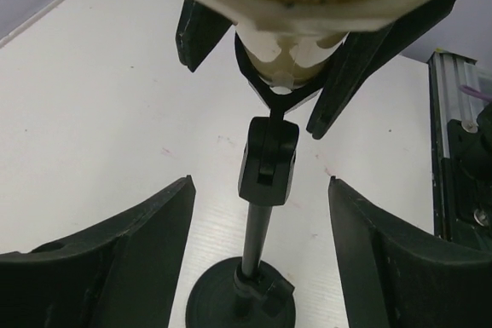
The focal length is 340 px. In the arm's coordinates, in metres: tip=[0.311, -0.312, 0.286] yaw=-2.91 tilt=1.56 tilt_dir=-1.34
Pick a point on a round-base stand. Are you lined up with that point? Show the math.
Round-base stand: pixel (213, 323)
Going straight down, the gripper lands at: (260, 186)
Error right in the picture ≈ -0.018 m
Error up in the picture ≈ -0.008 m
Picture right, in the arm's axes = (cos(yaw), sin(yaw)) = (cos(-2.91), sin(-2.91)) = (-0.973, -0.230)
Picture up, in the arm's axes = (-sin(yaw), cos(yaw)) = (0.230, -0.973)
Move = error right × picture right + error up × picture up = -0.018 × (-0.973, -0.230) + (-0.008) × (0.230, -0.973) = (0.016, 0.012) m
Goal = tip + move = (0.311, -0.312) + (0.016, 0.012) = (0.327, -0.300) m
Length of the move = √(0.016² + 0.012²) = 0.02000 m
Lined up (within 0.02 m)? 0.02000 ≥ 0.02, so no
